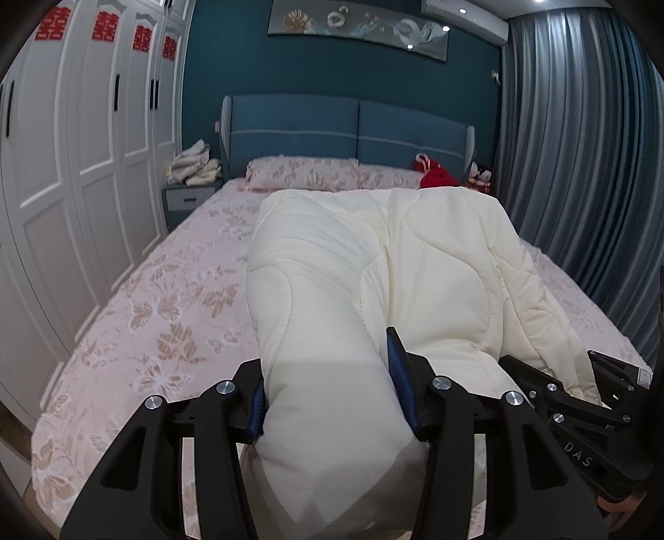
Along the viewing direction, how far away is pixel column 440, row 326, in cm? The camera is 13.0 centimetres from pixel column 440, row 326.
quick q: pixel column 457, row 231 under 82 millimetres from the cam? no
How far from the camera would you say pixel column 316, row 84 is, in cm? Depth: 152.1 centimetres.
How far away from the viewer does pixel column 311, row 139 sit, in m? It's roughly 1.581 metres from the lens.
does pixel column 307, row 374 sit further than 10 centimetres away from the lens no
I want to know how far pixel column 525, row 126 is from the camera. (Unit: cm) Approximately 139.0 centimetres.
